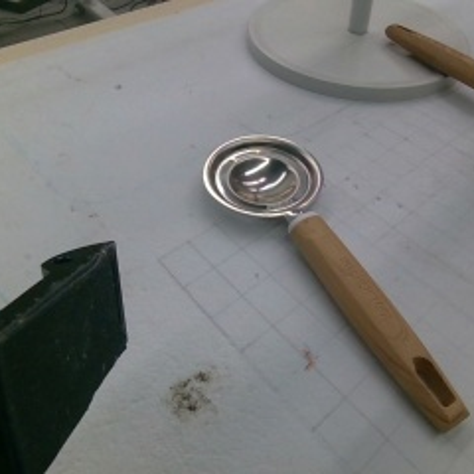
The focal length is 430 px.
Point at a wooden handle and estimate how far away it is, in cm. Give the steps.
Pixel: (378, 322)
Edges: (298, 219), (456, 423)
Apparent size = sqrt((456 - 298)**2 + (423 - 219)**2) = 258 px
True size ~ 12.1 cm
Depth = focal length * true size / apparent size = 430 * 12.1 / 258 = 20.2 cm
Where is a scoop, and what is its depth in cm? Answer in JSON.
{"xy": [261, 172], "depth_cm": 26.5}
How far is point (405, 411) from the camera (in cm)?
18.7
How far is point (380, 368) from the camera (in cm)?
20.0
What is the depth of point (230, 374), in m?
0.19
